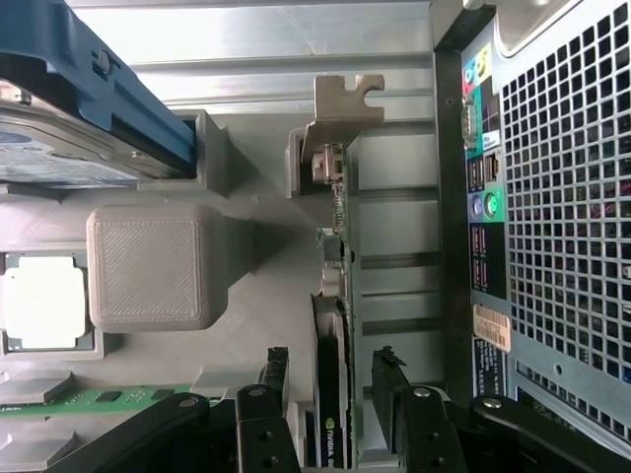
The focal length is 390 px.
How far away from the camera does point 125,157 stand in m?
0.139

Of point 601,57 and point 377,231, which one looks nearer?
point 601,57

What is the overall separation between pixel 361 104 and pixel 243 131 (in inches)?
5.26

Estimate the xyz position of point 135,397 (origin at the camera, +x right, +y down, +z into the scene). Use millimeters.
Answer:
(-98, 86, 210)

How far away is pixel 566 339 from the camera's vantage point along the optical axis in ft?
0.462

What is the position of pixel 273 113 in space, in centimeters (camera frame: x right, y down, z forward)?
(-2.4, -7.4, 22.5)

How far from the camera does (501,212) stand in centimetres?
18.1

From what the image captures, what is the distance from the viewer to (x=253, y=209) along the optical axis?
225 mm

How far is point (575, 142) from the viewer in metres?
0.132

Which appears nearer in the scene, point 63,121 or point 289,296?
point 63,121

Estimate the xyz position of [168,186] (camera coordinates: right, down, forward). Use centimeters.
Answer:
(-7.0, -2.6, 18.4)

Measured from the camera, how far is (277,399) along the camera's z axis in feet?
0.330

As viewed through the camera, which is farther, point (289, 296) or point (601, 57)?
point (289, 296)

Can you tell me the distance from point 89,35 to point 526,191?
160mm

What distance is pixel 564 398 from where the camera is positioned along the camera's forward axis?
0.518ft

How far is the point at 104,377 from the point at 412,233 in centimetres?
20.1

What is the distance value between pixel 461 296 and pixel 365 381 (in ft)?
0.253

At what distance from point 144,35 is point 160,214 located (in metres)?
0.195

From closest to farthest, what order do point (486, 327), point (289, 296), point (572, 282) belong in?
point (572, 282), point (486, 327), point (289, 296)

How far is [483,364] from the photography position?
21.9 cm

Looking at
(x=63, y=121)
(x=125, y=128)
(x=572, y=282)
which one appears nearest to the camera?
(x=63, y=121)

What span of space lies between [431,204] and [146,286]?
7.35 inches

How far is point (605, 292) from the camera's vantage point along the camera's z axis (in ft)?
0.398
